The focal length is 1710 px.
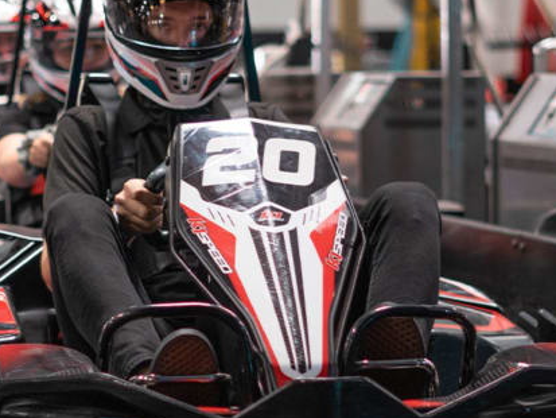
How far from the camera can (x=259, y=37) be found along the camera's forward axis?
64.7ft

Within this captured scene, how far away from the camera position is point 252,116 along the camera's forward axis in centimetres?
361

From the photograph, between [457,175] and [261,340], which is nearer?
[261,340]

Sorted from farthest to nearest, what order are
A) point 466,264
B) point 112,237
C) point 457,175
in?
point 457,175 > point 466,264 > point 112,237

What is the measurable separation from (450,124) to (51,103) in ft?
5.68

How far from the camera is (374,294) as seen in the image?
2953 mm

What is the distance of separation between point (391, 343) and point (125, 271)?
49 cm

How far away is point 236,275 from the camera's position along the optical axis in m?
2.85

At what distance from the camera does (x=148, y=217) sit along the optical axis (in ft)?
10.3

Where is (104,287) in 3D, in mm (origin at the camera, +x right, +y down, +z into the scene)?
(-296, 134, 2901)

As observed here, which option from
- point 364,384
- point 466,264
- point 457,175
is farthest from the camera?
point 457,175

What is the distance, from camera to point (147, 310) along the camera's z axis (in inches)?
106

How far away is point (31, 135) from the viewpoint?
473cm

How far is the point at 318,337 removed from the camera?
9.00 feet

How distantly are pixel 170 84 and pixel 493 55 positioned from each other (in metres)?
16.7

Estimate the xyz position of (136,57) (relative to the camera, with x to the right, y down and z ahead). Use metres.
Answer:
(-0.29, -0.31, 3.51)

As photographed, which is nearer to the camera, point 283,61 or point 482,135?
point 482,135

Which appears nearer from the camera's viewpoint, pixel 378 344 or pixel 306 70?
pixel 378 344

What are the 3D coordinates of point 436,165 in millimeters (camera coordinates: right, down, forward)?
(685, -189, 7400)

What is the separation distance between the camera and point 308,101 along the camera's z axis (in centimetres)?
886

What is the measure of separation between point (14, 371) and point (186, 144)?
0.66m

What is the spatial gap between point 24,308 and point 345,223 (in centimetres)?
99

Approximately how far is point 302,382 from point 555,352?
58 cm
